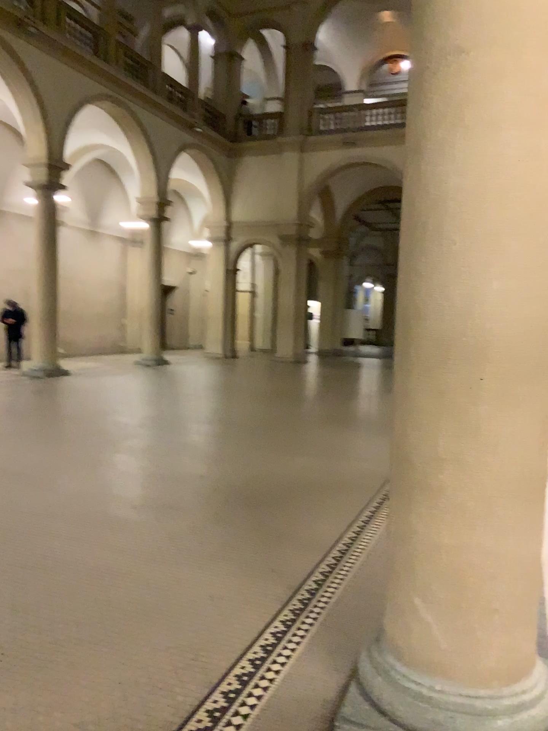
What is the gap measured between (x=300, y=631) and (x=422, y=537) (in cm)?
109

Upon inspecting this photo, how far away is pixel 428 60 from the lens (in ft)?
6.49

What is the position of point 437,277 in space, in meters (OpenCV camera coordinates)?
(0.53, -0.26, 1.98)

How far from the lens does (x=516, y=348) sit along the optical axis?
1896 millimetres

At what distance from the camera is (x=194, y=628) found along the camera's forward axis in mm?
2816

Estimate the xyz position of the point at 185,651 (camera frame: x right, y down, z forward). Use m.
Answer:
(-0.38, 1.27, 2.62)

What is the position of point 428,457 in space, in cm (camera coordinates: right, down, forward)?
(51, 33, 202)

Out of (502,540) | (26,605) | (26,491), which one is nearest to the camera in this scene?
(502,540)

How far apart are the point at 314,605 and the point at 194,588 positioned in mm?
646

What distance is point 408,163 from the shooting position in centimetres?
210

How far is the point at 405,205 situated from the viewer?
2076mm

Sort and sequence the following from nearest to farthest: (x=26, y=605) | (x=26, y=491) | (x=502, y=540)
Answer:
(x=502, y=540) < (x=26, y=605) < (x=26, y=491)

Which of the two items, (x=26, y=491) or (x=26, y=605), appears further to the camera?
(x=26, y=491)

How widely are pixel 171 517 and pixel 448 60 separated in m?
3.41

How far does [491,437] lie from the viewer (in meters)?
1.94

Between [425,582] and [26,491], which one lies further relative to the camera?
[26,491]

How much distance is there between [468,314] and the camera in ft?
6.35

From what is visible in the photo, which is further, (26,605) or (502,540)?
(26,605)

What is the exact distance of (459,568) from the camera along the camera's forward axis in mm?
1984

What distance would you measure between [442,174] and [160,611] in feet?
7.74

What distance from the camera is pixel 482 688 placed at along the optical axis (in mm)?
2004

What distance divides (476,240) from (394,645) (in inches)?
56.1

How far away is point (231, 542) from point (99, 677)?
5.00 feet
